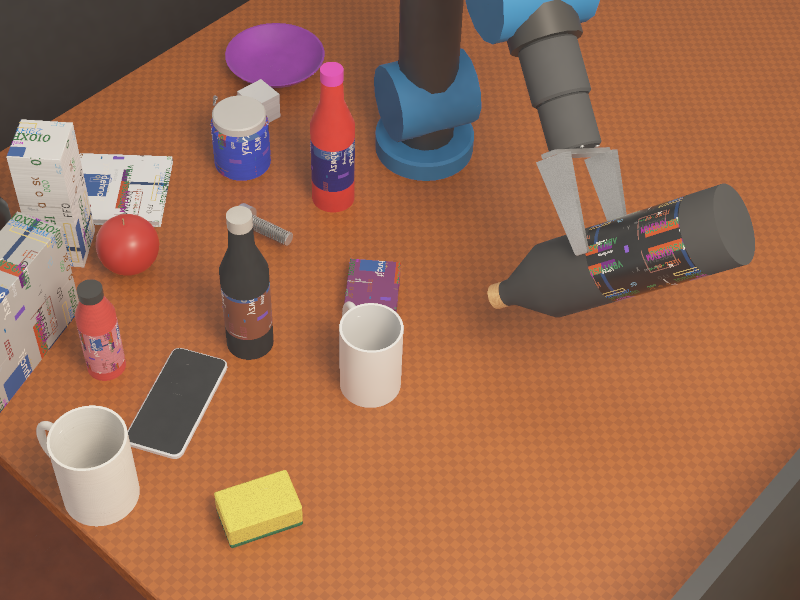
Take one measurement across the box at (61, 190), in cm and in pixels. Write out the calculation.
True span: about 9.0 cm
Opposite edges: (18, 200), (85, 186)
Span in pixels = sqrt((85 - 18)^2 + (200 - 186)^2) = 68 px
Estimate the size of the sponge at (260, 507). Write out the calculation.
True span: about 8.9 cm
Opposite edges: (221, 521), (296, 496)
Span in pixels = sqrt((296 - 221)^2 + (521 - 496)^2) = 79 px
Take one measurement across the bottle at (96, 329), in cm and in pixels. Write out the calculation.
True span: about 4.6 cm
Opposite edges: (79, 334), (117, 325)
Span in pixels = sqrt((117 - 79)^2 + (334 - 325)^2) = 39 px
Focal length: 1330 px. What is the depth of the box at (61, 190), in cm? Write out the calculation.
Distance from the camera = focal length * true span / span in pixels = 1330 * 9.0 / 68 = 176.0 cm
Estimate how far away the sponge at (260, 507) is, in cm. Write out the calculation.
Distance from the camera = focal length * true span / span in pixels = 1330 * 8.9 / 79 = 149.8 cm
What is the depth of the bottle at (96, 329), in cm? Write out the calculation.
Distance from the camera = focal length * true span / span in pixels = 1330 * 4.6 / 39 = 156.9 cm
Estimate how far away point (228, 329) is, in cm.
166.0
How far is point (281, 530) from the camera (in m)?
1.524
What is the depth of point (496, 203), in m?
1.885
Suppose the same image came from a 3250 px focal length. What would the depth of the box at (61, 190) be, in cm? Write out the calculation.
Distance from the camera = focal length * true span / span in pixels = 3250 * 9.0 / 68 = 430.1 cm
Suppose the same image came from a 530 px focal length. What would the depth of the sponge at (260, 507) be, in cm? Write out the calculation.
Distance from the camera = focal length * true span / span in pixels = 530 * 8.9 / 79 = 59.7 cm
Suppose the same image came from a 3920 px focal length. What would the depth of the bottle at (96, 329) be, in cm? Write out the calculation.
Distance from the camera = focal length * true span / span in pixels = 3920 * 4.6 / 39 = 462.4 cm
